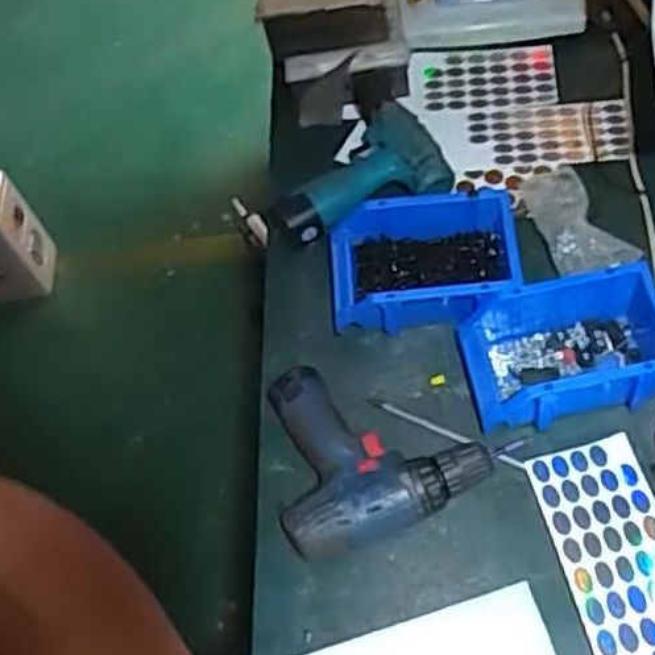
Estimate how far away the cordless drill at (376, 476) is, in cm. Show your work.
Edge pixels: (291, 440), (522, 441)
True size ≈ 21.0 cm
Size in pixels = sqrt((522 - 291)^2 + (441 - 440)^2) = 231 px
Focal length ≈ 830 px
Depth = focal length * true size / size in pixels = 830 * 21.0 / 231 = 75.5 cm
